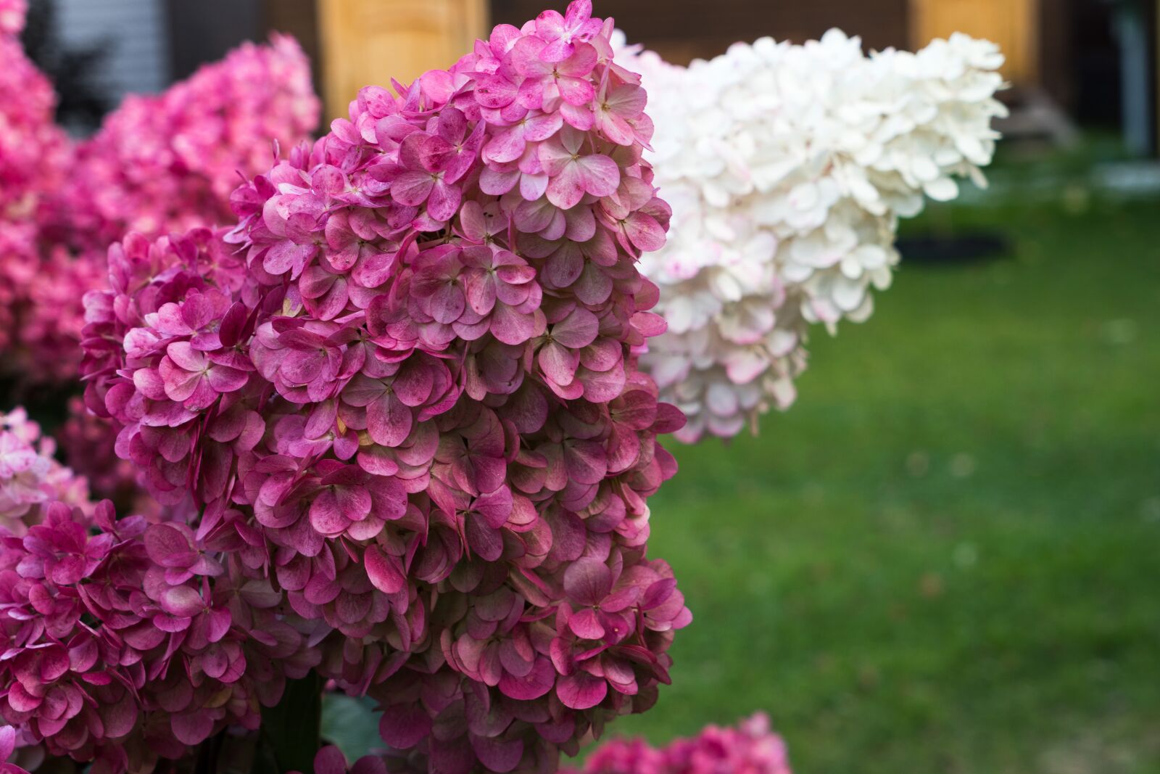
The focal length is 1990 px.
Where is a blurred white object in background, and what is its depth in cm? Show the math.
Location: (794, 201)
Edge pixels: (661, 392), (957, 34)
Size in pixels = √((957 − 661)² + (392 − 34)²) = 465 px
Actual size ≈ 17.5 cm
Depth = focal length × actual size / size in pixels = 1990 × 17.5 / 465 = 74.9 cm
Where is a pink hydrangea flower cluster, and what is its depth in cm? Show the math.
Location: (188, 146)
Edge pixels: (63, 225), (309, 65)
Size in pixels = √((309 − 63)² + (225 − 65)²) = 293 px
Actual size ≈ 14.4 cm
Depth = focal length × actual size / size in pixels = 1990 × 14.4 / 293 = 97.8 cm
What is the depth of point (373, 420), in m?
0.58
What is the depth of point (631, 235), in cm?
58.7
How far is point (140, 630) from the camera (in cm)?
60.4
